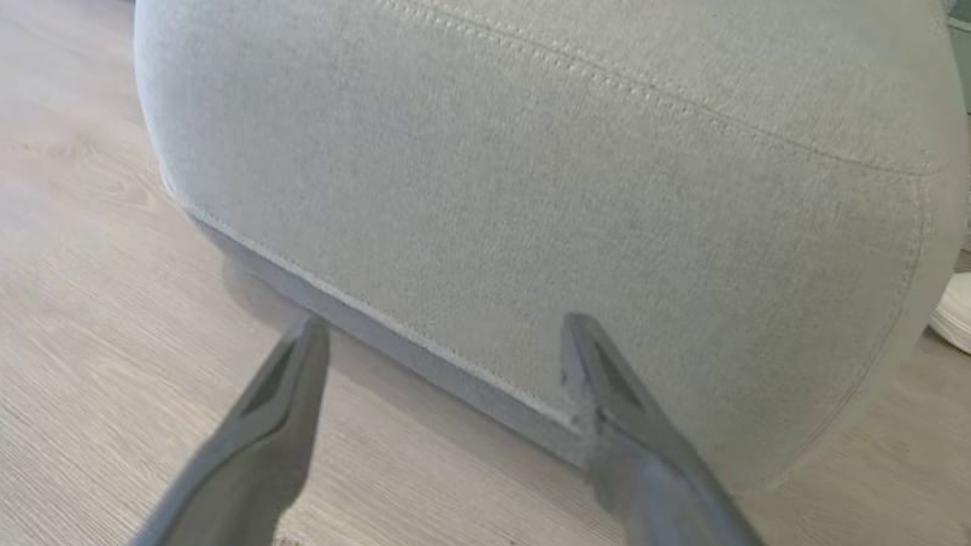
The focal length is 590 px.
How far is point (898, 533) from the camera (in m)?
0.502
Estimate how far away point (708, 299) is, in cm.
29.1
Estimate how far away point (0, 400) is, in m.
0.477
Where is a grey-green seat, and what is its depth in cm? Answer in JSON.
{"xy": [537, 124], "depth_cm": 29.9}
